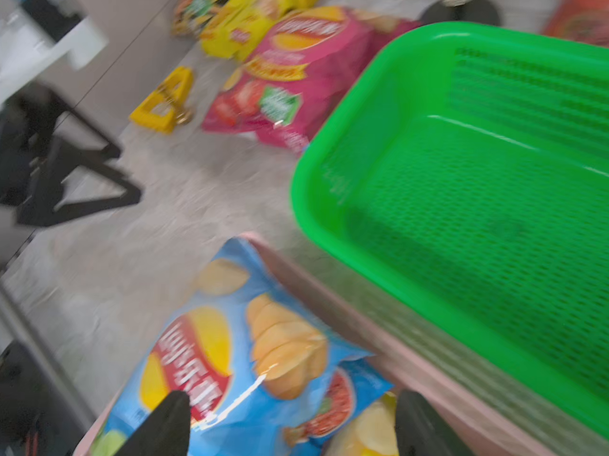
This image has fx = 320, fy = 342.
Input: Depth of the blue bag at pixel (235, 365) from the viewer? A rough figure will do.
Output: The blue bag at pixel (235, 365) sits about 8 in away.
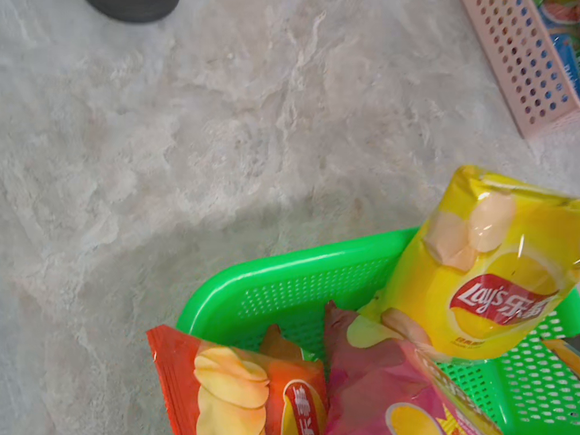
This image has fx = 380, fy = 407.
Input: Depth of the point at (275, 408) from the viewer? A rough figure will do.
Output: The point at (275, 408) sits about 8 in away.
